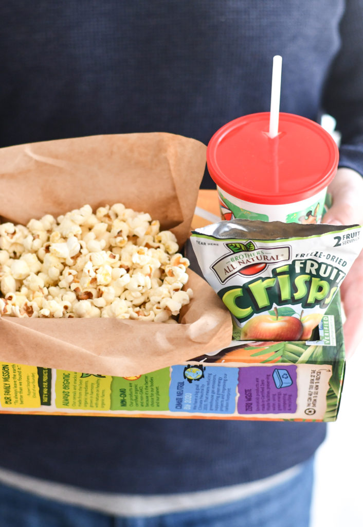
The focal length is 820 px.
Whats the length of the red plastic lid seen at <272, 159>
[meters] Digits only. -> 0.099
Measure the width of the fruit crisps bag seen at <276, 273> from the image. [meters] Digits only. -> 0.104
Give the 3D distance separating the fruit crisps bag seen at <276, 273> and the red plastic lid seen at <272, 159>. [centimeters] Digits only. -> 9.0
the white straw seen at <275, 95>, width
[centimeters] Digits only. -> 0.6
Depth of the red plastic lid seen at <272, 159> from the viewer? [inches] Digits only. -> 24.3
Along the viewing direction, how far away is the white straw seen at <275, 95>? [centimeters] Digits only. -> 59.8
